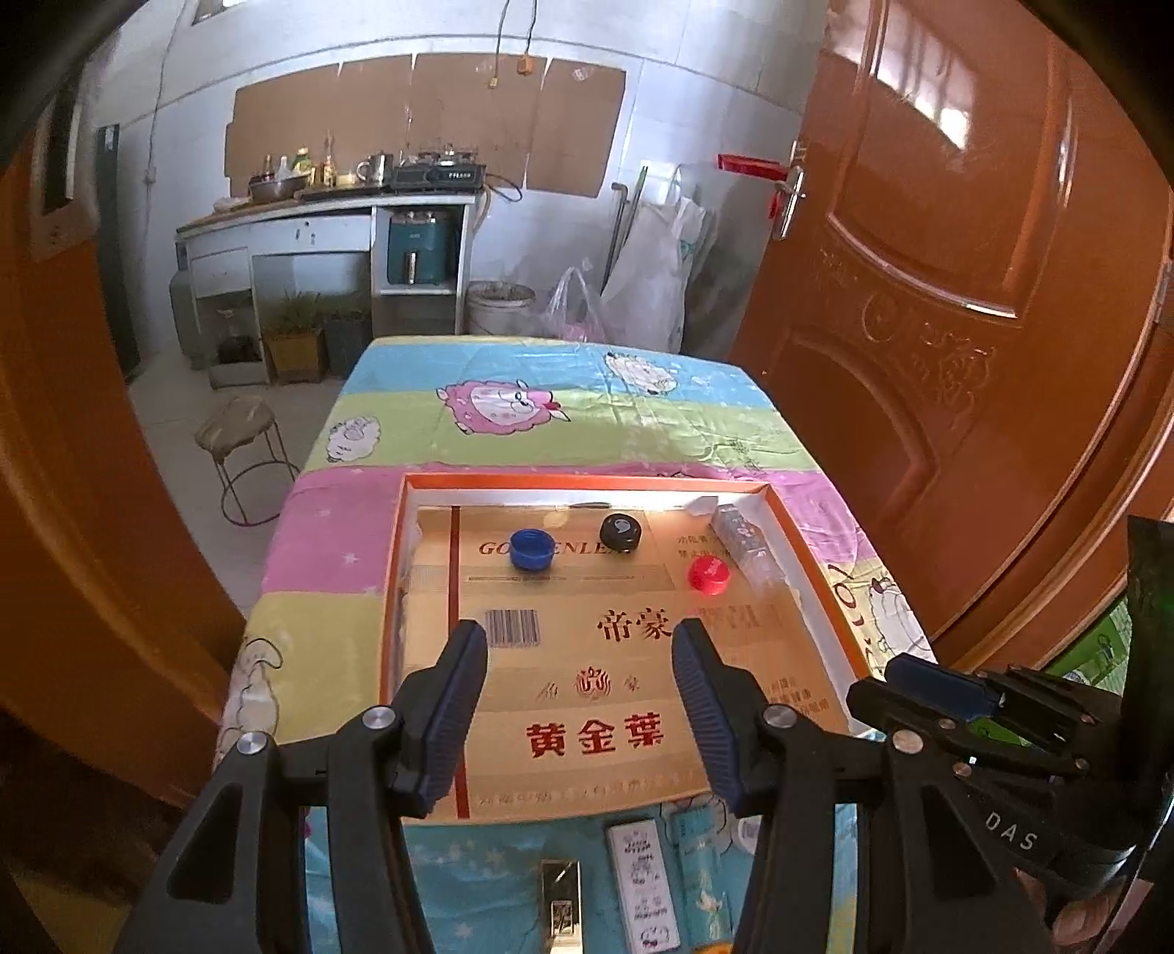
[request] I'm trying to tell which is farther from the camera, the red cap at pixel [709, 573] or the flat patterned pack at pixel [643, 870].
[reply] The red cap is further away.
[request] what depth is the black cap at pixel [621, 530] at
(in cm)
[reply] Approximately 32.6cm.
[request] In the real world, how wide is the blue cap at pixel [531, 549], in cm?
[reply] Around 3.2cm, I'd say.
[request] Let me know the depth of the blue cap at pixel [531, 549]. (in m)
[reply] It's roughly 0.297m from the lens.
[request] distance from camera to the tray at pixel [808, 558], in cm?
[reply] 32.0cm.
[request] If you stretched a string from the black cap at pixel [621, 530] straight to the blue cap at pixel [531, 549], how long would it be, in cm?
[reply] My estimate is 6.9cm.
